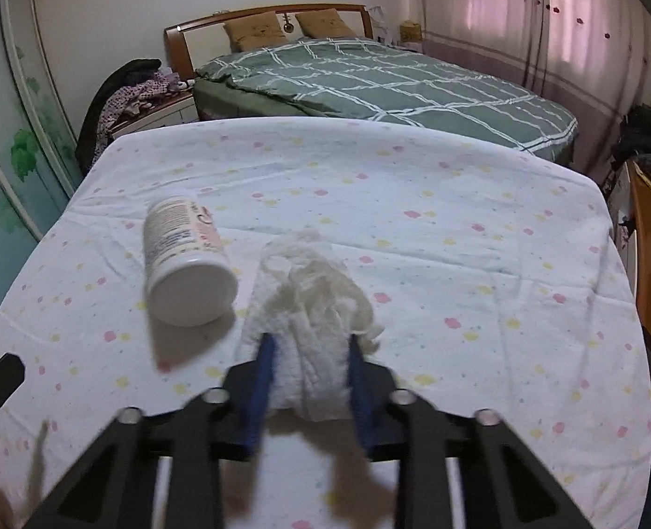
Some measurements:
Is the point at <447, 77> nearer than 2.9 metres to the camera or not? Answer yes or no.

Yes.

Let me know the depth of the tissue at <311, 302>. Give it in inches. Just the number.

4.8

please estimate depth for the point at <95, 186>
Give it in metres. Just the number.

0.262

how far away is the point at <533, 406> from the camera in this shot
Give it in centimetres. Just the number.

10.9

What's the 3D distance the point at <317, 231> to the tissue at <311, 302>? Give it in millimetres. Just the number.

79

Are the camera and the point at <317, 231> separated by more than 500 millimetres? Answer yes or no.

No.

